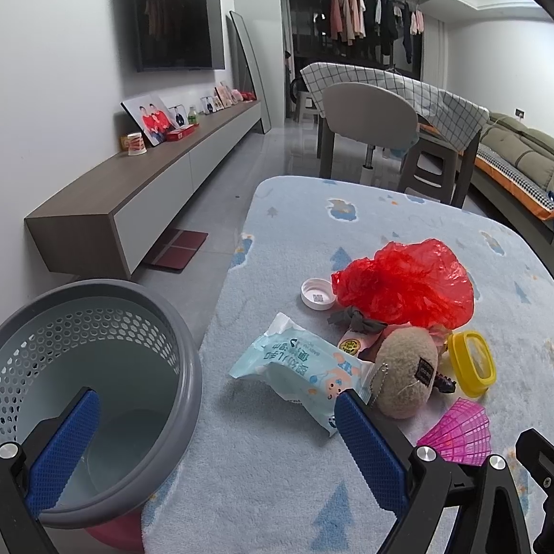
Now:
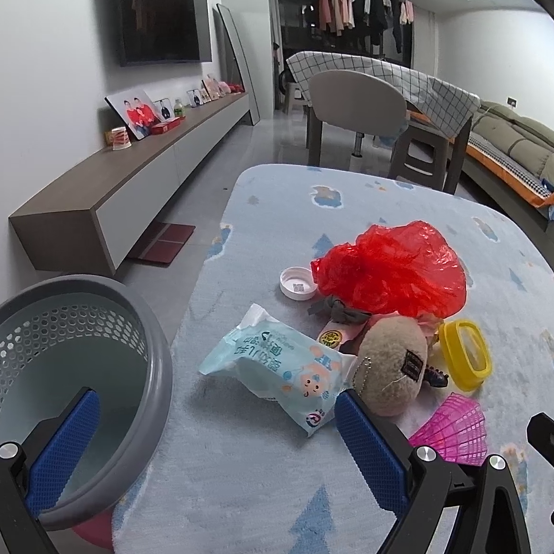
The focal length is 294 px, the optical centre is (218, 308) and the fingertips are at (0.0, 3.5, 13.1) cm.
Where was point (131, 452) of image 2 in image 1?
[164, 451]
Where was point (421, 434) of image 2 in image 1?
[431, 436]
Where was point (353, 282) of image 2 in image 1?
[371, 294]
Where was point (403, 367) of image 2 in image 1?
[416, 373]
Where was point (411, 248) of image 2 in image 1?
[425, 263]
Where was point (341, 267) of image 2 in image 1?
[360, 280]
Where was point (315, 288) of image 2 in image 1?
[335, 299]
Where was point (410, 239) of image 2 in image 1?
[425, 256]
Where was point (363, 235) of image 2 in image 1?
[381, 251]
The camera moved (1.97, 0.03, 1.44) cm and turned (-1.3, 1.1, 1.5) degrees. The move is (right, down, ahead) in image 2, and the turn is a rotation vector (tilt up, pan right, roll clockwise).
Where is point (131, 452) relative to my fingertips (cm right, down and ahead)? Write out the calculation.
In image 1: (164, 451)
Lens distortion: too large to triangulate
Depth ~ 17.2 cm
Right of the camera ~ -5.8 cm
Down from the camera ~ 9.5 cm
Offset = (right, down, depth) - fingertips = (-5.8, 9.5, 17.2) - (0.0, 3.5, 13.1) = (-5.8, 6.0, 4.1) cm
Between the fingers? no
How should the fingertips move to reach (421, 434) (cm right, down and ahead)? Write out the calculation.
In image 1: (431, 436)
Lens distortion: too large to triangulate
Depth ~ 16.3 cm
Right of the camera ~ 14.9 cm
Down from the camera ~ 9.3 cm
Offset = (right, down, depth) - fingertips = (14.9, 9.3, 16.3) - (0.0, 3.5, 13.1) = (14.9, 5.8, 3.2) cm
Between the fingers? no
